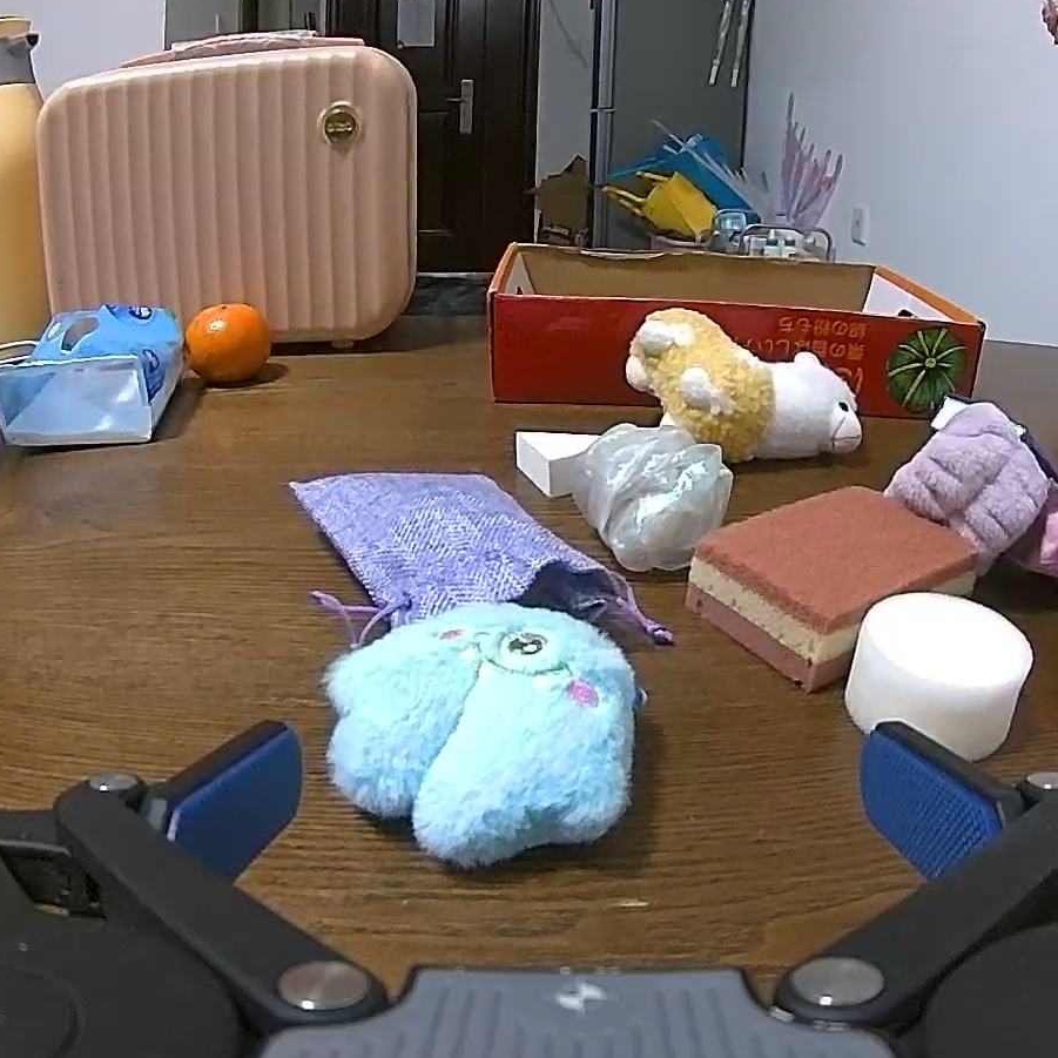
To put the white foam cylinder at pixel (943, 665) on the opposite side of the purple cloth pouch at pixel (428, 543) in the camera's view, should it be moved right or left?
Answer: Left.
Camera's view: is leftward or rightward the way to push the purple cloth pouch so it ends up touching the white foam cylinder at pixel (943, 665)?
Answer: Rightward.
